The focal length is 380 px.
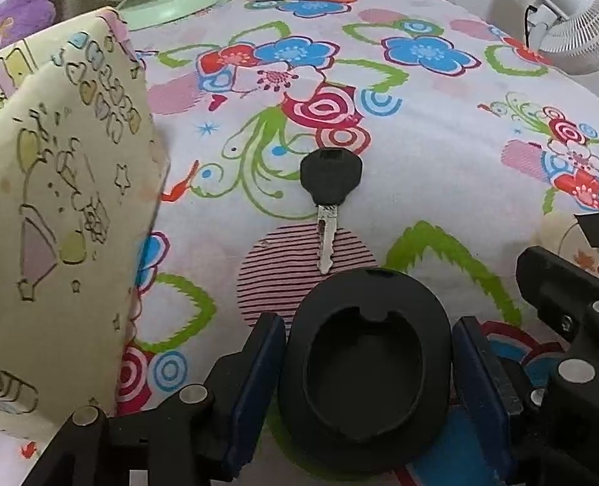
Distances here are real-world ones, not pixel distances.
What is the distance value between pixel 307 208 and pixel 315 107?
8.7 cm

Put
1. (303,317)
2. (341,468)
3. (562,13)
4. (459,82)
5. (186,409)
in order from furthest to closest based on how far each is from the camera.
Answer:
(562,13)
(459,82)
(303,317)
(341,468)
(186,409)

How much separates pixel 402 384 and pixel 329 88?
20.3 cm

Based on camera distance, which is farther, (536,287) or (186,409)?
(536,287)

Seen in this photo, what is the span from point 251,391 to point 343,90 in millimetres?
211

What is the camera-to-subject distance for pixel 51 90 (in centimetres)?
9.4

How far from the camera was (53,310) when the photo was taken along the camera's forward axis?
0.093 metres

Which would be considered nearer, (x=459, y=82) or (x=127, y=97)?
(x=127, y=97)

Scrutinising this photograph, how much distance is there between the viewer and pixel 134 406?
0.411ft

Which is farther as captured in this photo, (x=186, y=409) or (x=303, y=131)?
(x=303, y=131)

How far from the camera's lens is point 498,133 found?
7.95 inches

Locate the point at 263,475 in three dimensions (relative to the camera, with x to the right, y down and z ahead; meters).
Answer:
(-0.015, 0.075, 0.108)

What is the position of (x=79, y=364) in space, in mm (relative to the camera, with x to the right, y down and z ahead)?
(-70, 38, 101)

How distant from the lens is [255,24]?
1.136 feet

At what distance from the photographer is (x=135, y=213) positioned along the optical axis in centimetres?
15.8

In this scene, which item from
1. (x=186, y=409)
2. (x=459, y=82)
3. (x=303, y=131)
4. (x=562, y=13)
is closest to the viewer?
(x=186, y=409)

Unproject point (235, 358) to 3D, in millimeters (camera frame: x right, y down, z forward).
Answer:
(-17, 30, 97)

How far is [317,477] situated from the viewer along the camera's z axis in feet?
0.347

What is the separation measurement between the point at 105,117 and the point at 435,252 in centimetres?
14.6

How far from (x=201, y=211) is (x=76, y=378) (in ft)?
0.340

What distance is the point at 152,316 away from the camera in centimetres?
14.9

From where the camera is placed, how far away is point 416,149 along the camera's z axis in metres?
0.197

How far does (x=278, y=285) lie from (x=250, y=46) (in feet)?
0.804
